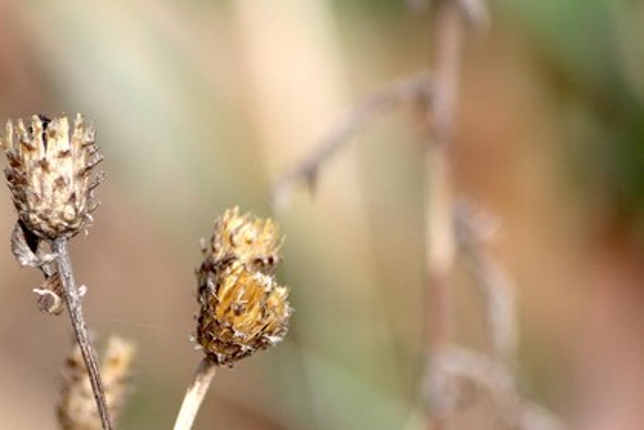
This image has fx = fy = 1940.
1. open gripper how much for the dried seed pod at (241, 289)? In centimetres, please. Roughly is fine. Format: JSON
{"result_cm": 1}
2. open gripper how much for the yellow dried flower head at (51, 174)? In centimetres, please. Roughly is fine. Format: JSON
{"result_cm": 1}
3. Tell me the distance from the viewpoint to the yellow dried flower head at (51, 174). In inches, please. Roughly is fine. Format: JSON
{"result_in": 8}
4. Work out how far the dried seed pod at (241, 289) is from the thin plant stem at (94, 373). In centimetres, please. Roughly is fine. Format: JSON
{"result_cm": 2}
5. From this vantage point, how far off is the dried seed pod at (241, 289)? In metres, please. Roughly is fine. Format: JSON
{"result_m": 0.20}
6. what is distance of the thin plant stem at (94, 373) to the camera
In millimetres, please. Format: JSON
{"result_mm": 191}
